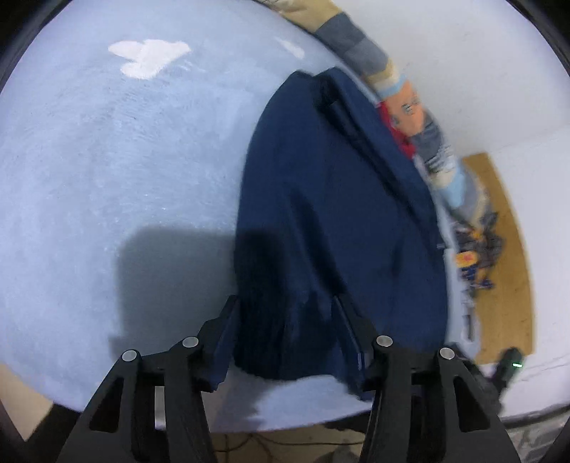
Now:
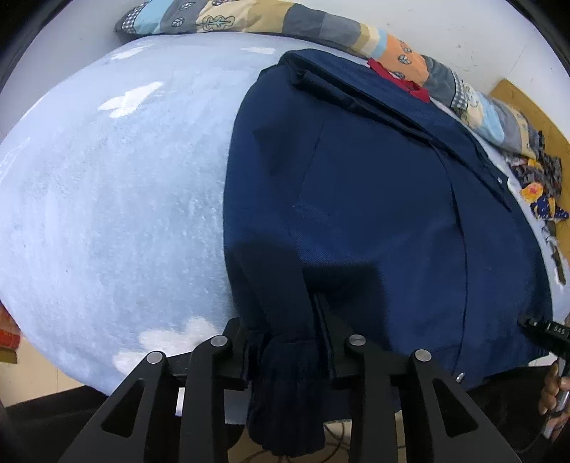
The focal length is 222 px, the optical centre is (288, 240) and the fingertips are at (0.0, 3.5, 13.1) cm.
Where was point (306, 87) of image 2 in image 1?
[326, 111]
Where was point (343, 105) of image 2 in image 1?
[349, 139]
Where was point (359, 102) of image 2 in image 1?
[361, 141]
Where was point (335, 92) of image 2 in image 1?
[348, 127]
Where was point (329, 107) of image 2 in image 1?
[337, 135]
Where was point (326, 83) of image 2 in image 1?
[345, 117]
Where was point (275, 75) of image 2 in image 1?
[302, 86]
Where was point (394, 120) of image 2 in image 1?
[380, 166]
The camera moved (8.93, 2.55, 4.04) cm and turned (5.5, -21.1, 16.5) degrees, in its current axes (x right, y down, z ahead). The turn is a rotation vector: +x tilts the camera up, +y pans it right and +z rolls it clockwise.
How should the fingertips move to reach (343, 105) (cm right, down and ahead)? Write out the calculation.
Match in image 1: (349, 139)
Lens distortion: too large to triangulate
Depth ≈ 23.0 cm
Right of the camera ≈ 6.9 cm
Down from the camera ≈ -16.7 cm
Offset = (right, down, depth) − fingertips = (6.9, -16.7, 23.0) − (0.0, 3.5, 13.1) = (6.9, -20.2, 9.9) cm
Is that point where the fingertips would close? no
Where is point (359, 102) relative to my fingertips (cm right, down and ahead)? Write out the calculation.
Match in image 1: (361, 141)
Lens distortion: too large to triangulate
Depth ≈ 23.2 cm
Right of the camera ≈ 9.1 cm
Down from the camera ≈ -17.7 cm
Offset = (right, down, depth) − fingertips = (9.1, -17.7, 23.2) − (0.0, 3.5, 13.1) = (9.1, -21.2, 10.1) cm
Is that point where the fingertips would close? no
